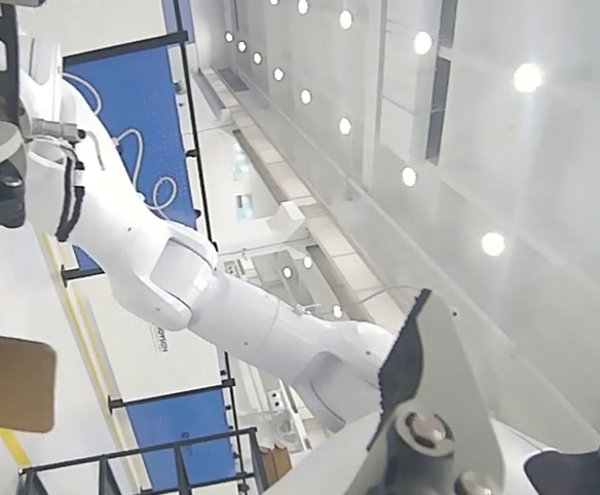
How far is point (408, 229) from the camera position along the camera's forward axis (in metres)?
5.631

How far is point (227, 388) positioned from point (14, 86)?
388.0 cm

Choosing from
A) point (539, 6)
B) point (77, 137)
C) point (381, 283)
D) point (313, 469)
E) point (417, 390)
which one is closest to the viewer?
point (417, 390)

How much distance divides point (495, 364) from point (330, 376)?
4.719m

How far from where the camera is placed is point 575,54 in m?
3.827

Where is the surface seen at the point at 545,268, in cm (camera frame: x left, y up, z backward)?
(-187.5, -17.2, -441.1)

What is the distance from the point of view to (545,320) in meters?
4.540

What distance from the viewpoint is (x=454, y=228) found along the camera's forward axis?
5090 mm

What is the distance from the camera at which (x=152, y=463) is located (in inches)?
142.21

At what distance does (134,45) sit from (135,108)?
0.358 meters

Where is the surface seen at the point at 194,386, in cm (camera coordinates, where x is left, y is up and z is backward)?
(84.2, -115.2, -397.6)

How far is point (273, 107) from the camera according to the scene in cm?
704.3

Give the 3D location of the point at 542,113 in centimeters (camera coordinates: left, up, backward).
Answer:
(-173.1, 97.1, -413.3)

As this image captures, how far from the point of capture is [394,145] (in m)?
5.525

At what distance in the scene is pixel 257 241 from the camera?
6.213m

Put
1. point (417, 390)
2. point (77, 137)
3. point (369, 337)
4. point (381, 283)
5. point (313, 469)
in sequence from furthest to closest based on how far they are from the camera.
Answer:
point (381, 283), point (369, 337), point (313, 469), point (77, 137), point (417, 390)

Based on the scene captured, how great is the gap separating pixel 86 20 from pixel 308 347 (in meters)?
2.641

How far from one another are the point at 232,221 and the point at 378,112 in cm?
204.6

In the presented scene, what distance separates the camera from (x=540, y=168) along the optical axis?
426.2 cm

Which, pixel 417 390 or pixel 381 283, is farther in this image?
pixel 381 283

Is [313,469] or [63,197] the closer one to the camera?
[63,197]

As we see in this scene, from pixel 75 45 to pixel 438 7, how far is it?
323.0 cm
